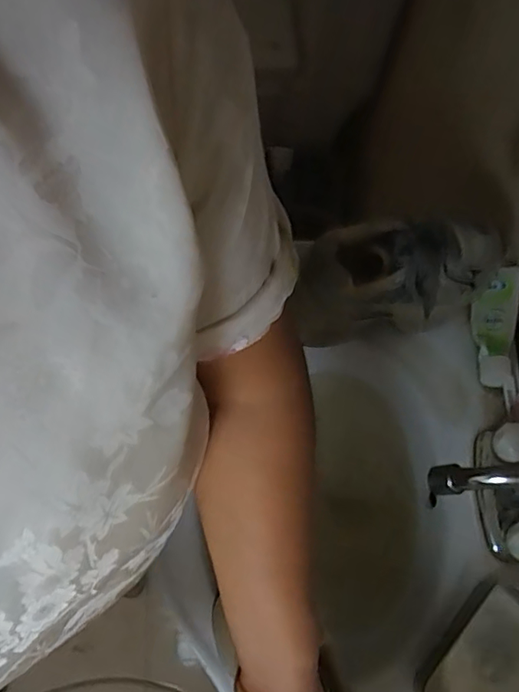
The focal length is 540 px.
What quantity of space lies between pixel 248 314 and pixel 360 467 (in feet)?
1.412

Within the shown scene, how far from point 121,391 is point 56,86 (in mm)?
88

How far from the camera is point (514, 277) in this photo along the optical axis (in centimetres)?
62.4

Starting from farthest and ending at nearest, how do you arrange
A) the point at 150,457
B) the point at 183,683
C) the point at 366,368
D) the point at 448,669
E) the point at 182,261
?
the point at 183,683
the point at 366,368
the point at 448,669
the point at 150,457
the point at 182,261

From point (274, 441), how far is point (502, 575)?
37.3 cm

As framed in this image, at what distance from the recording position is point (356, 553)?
0.586 m

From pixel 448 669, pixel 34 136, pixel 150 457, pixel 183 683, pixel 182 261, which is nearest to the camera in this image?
pixel 34 136

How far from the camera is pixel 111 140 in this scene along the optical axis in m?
0.141

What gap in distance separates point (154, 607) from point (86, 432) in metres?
1.121

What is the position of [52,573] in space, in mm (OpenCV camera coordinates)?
(-82, 90, 203)

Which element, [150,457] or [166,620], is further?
[166,620]

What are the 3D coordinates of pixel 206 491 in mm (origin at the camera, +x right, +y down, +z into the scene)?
(-33, 90, 323)

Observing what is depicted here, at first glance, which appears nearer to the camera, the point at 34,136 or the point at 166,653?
the point at 34,136

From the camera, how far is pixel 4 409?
16.0cm

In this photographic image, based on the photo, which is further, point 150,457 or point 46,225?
point 150,457

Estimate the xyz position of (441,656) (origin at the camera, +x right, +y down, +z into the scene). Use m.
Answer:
(0.178, 0.303, 0.507)

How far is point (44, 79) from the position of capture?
0.436ft

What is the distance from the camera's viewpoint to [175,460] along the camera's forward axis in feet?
0.718

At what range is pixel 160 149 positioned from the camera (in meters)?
0.142

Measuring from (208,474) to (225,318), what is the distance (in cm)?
12.3

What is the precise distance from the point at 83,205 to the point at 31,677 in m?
1.288

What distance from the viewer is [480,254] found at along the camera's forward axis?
57.2 centimetres

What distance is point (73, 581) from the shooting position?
21.9 cm
